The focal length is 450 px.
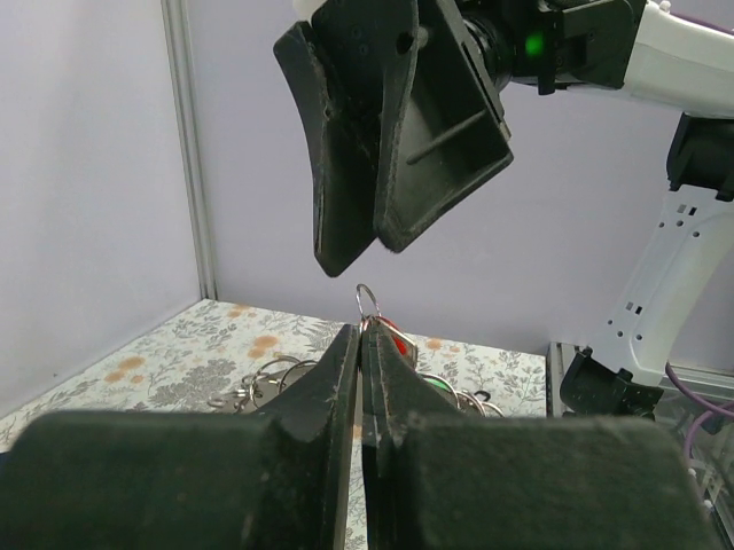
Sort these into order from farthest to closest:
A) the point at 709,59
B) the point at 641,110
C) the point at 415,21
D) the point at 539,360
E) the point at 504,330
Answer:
the point at 504,330 → the point at 539,360 → the point at 641,110 → the point at 709,59 → the point at 415,21

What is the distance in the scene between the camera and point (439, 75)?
184 millimetres

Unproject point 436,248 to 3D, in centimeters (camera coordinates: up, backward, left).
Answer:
(6.1, -82.4, -12.2)

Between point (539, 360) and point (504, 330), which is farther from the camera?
point (504, 330)

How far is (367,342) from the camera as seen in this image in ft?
0.410

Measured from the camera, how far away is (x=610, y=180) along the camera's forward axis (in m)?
0.698

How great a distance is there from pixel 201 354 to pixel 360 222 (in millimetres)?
657

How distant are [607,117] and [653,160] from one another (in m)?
0.097

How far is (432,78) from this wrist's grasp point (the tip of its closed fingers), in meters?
0.113

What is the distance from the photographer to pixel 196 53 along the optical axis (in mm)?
835

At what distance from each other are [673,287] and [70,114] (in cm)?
82.3

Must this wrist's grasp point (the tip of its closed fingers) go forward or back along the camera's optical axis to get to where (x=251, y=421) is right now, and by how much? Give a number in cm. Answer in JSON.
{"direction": "back", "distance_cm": 11.6}

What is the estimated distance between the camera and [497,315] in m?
0.833

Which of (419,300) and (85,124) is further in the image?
(419,300)

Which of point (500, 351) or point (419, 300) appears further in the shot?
point (419, 300)

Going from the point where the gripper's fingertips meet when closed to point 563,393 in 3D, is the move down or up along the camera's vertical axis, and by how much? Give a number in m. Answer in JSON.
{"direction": "down", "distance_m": 0.107}

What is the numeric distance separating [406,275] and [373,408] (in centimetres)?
78.3

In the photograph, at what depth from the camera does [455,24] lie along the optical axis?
0.597 ft

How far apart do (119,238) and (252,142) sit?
30.1 cm

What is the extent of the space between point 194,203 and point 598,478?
997mm

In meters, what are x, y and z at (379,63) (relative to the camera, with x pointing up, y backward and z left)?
(0.094, -0.190, -0.004)

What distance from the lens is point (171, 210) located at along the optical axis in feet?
2.913

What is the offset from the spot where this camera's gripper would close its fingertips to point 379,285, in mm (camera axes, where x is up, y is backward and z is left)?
(10, -738, -22)

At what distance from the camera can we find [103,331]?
2.531 ft

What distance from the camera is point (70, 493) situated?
30 millimetres

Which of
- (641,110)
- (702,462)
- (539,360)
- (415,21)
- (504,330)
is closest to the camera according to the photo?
(415,21)

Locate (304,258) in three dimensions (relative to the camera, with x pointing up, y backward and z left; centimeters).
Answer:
(4.7, -91.9, 13.5)
